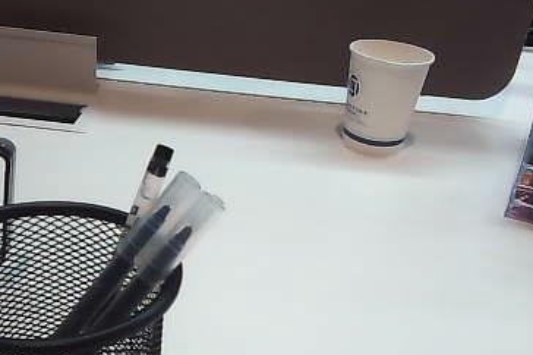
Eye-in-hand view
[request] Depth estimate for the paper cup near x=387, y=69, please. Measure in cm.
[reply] About 55.2 centimetres from the camera.
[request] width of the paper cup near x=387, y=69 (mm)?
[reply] About 59 millimetres, judging by the image.
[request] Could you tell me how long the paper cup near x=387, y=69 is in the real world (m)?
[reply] around 0.097 metres
